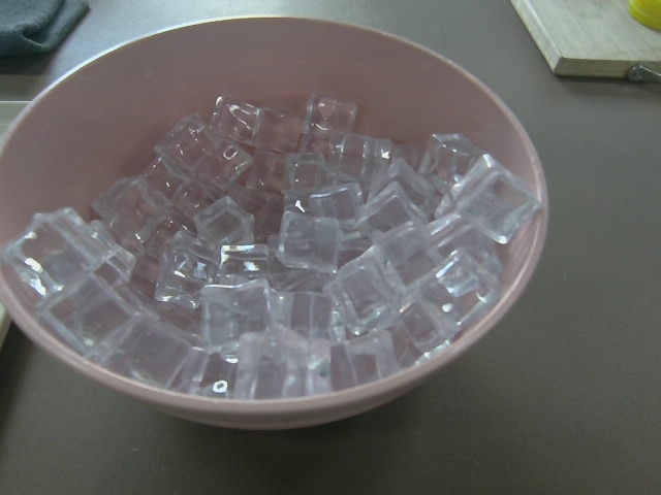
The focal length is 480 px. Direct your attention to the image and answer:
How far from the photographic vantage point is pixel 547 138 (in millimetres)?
344

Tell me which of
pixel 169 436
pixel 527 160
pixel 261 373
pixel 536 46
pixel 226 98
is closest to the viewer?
pixel 261 373

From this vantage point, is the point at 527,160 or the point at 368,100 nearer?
the point at 527,160

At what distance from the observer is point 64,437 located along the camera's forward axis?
0.205 metres

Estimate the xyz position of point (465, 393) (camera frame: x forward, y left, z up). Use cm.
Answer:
(22.6, -6.3, -6.7)

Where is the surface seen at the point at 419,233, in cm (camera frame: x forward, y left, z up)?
(18.5, -3.4, 0.6)

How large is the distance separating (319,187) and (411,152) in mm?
50

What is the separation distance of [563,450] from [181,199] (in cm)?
21.1

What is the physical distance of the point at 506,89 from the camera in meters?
0.380

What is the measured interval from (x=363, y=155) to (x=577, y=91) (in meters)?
0.242

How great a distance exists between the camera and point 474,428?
216 mm

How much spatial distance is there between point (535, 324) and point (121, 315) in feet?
0.653

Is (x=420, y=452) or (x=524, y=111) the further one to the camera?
(x=524, y=111)

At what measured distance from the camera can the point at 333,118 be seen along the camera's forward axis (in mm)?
255

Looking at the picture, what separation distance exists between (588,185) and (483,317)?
217mm

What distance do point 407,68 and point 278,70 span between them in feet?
0.221

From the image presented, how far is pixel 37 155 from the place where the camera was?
186mm

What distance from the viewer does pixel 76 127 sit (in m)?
0.204

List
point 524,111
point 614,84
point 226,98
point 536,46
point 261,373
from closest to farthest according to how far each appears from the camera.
point 261,373, point 226,98, point 524,111, point 614,84, point 536,46

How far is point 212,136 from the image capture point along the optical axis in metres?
0.246

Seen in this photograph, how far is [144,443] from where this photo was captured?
20.5cm

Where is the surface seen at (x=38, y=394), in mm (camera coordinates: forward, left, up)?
(216, 132, -65)

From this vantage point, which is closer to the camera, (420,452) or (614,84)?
(420,452)
